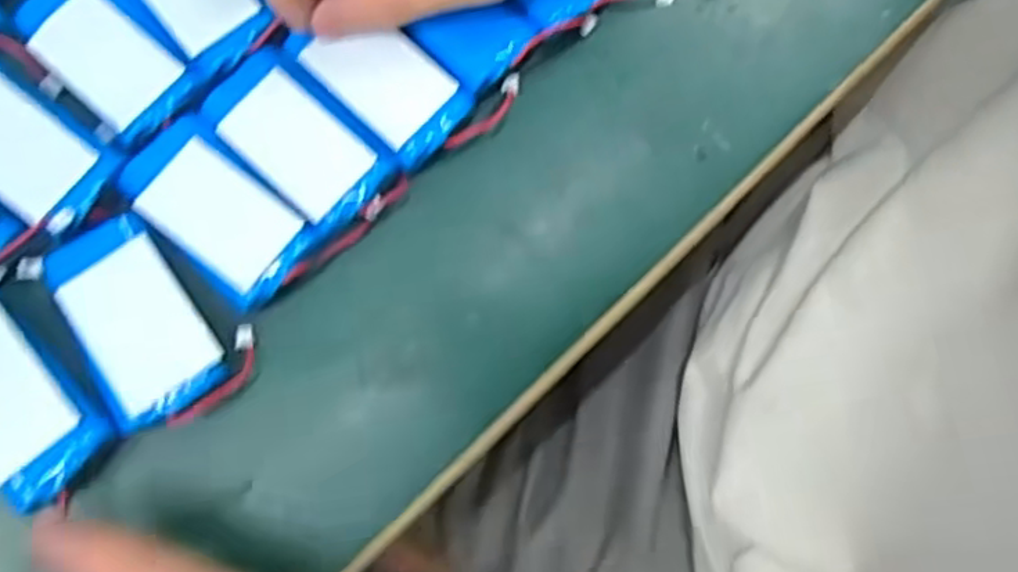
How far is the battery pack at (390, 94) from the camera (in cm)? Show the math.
Edges: (289, 36), (420, 166)
Physical size ≈ 6.7 cm
Apparent size = √((420 − 289)² + (166 − 36)²) = 185 px
Focal length ≈ 860 px
Depth = focal length × physical size / apparent size = 860 × 6.7 / 185 = 31.1 cm
